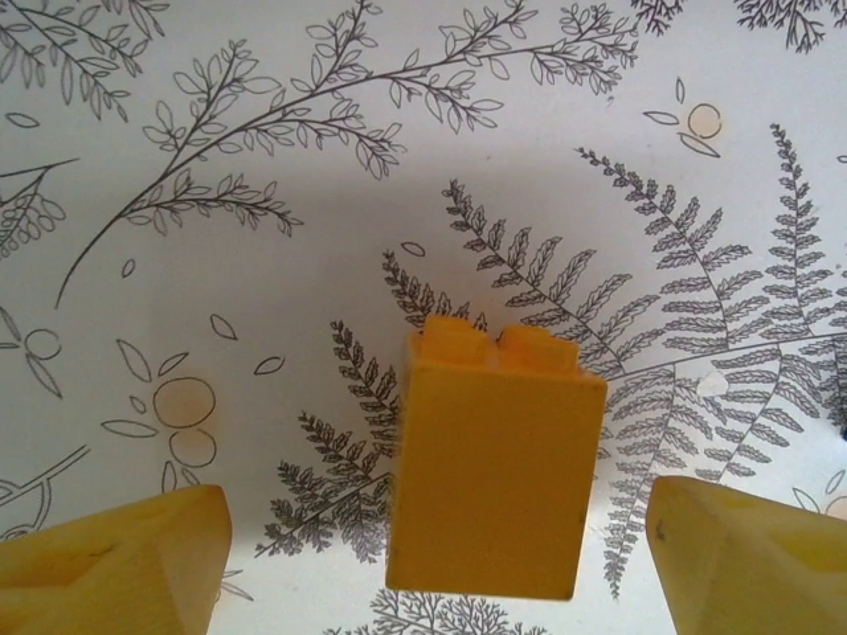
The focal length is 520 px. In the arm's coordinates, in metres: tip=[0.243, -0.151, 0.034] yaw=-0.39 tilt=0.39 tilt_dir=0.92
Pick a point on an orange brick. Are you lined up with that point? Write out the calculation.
Orange brick: pixel (490, 455)
Spot straight below the gripper: (437, 506)
Error right in the picture ~ 0.008 m
Error up in the picture ~ 0.011 m
Picture right, in the arm's axes = (cos(yaw), sin(yaw)) = (cos(-0.39), sin(-0.39)) = (0.925, -0.380)
Picture up, in the arm's axes = (-sin(yaw), cos(yaw)) = (0.380, 0.925)
Move = error right * picture right + error up * picture up = 0.008 * (0.925, -0.380) + 0.011 * (0.380, 0.925) = (0.012, 0.007) m
Target = tip + move = (0.243, -0.151) + (0.012, 0.007) = (0.255, -0.144) m
Length of the move = sqrt(0.012**2 + 0.007**2) = 0.014 m
Lined up (within 0.02 m)? 0.014 < 0.02, so yes
